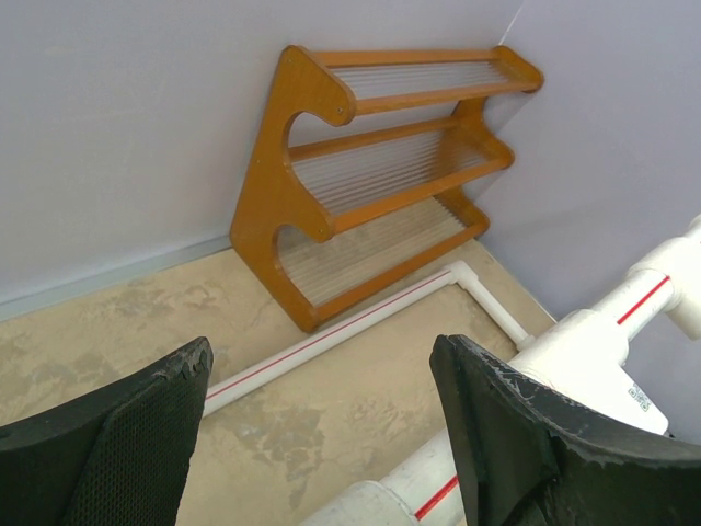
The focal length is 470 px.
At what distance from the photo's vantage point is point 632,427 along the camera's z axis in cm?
7.9

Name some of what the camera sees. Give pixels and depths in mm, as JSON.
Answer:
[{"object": "white pipe", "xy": [401, 487], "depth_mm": 153}]

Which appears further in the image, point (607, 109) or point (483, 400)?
point (607, 109)

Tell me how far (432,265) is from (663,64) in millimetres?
448

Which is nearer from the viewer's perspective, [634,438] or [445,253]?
[634,438]

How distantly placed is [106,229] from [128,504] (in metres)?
0.507

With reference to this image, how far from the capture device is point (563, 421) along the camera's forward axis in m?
0.083

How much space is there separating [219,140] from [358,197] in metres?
0.249

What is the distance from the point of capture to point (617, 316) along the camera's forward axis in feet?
0.749

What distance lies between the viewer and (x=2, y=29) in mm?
327

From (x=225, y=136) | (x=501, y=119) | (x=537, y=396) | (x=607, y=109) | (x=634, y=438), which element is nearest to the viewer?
(x=634, y=438)

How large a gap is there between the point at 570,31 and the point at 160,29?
25.01 inches

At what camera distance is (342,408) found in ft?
1.908

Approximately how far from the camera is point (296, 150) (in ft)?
2.037

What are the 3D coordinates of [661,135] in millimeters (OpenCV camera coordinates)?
(462, -190, 689)

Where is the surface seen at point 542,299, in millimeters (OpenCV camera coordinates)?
(372, 71, 902)

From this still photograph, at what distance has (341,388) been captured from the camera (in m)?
0.599

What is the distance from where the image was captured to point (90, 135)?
16.89 inches
